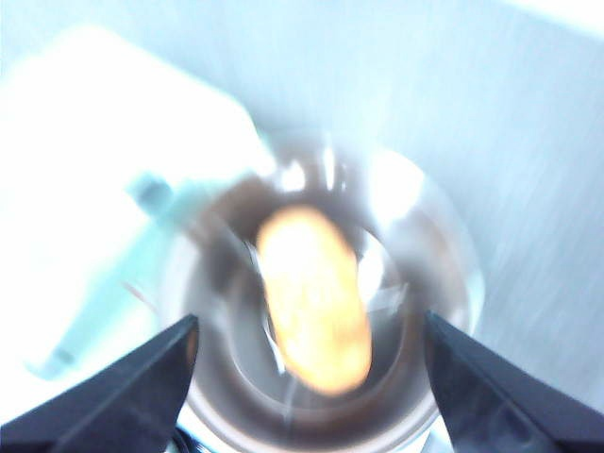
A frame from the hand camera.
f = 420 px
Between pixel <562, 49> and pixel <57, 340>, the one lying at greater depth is pixel <562, 49>.
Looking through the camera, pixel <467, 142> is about 38.9 cm away.
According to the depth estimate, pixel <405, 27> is 44.4 cm from the camera.
